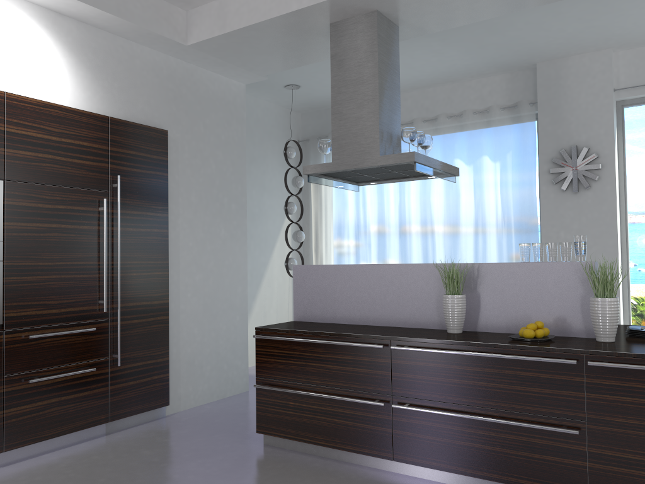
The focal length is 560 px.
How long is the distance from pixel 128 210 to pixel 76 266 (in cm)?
64

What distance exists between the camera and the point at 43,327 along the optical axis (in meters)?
3.93

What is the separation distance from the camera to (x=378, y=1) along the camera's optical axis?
405 centimetres

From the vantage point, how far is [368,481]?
3.35m

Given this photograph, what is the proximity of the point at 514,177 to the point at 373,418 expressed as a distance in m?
3.95

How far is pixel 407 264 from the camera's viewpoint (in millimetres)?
3924

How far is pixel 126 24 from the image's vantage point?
4378 mm

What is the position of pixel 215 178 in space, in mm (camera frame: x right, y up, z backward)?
(-1052, 620, -5470)

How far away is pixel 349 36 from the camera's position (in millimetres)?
4304

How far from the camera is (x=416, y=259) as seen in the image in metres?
7.06

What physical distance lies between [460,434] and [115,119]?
345 cm

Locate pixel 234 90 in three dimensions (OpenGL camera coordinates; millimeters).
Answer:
(-904, 1559, -5747)

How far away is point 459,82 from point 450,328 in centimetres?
426

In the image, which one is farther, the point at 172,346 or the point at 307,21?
the point at 172,346

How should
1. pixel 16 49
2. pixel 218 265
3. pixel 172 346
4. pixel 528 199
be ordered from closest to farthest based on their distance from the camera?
pixel 16 49, pixel 172 346, pixel 218 265, pixel 528 199

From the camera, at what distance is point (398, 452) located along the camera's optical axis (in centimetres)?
342

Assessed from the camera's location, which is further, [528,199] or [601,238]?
[528,199]

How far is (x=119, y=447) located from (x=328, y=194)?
463 centimetres

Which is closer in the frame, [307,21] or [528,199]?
[307,21]

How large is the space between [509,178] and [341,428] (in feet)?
13.1

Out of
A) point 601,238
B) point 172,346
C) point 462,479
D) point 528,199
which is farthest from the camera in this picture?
point 528,199

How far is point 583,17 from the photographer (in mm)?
5076

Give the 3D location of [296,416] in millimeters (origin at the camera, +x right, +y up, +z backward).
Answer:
(-180, -1205, -3851)
